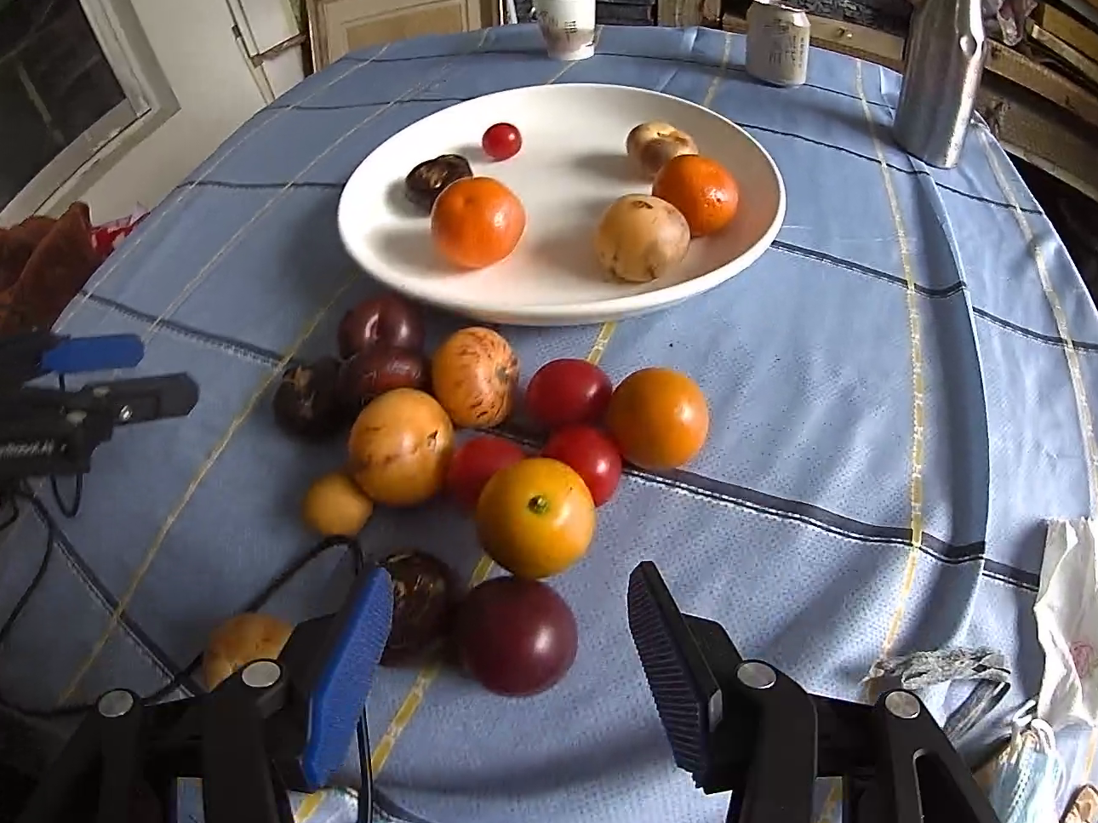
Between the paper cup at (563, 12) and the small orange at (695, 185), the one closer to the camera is the small orange.
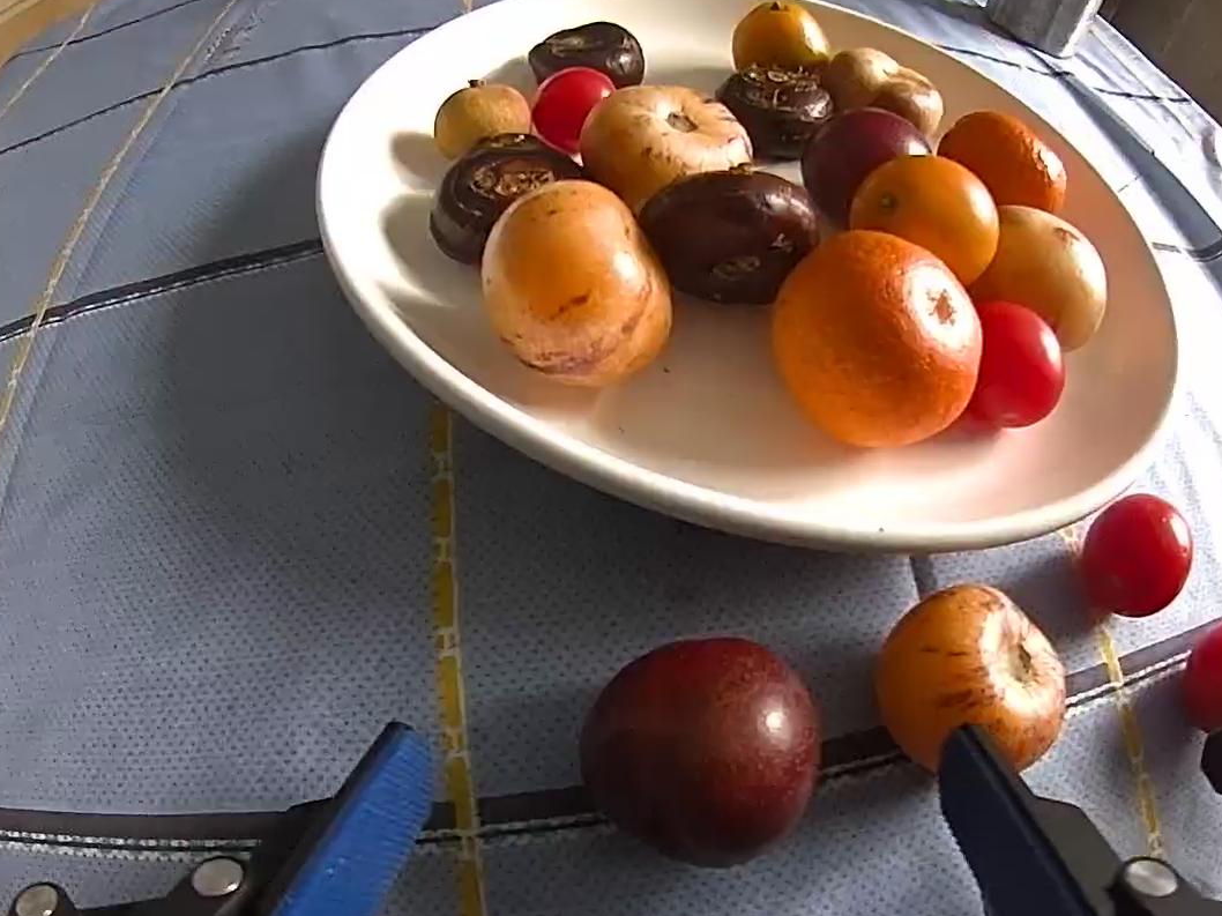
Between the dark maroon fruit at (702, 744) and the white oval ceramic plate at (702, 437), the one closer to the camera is the dark maroon fruit.
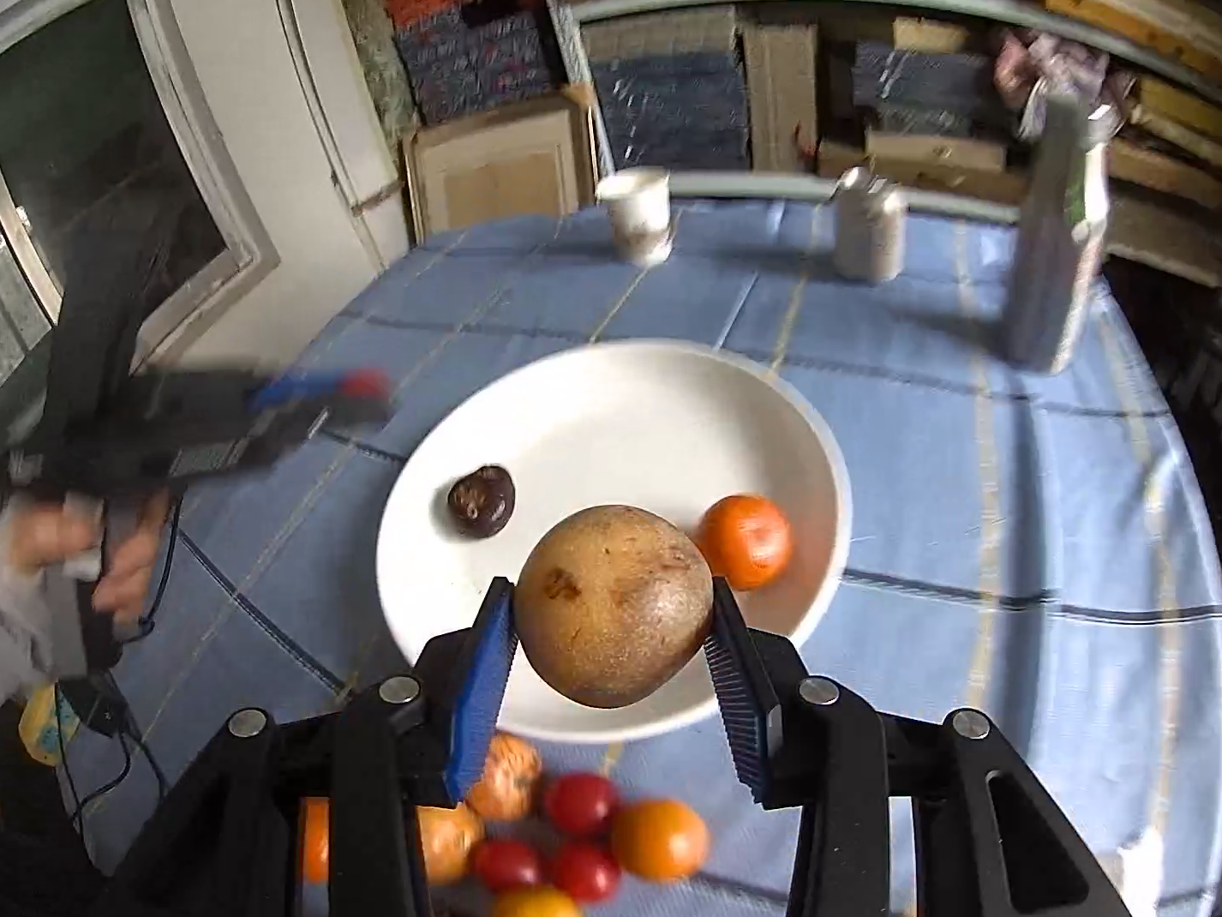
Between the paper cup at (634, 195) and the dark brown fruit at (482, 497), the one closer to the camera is the dark brown fruit.
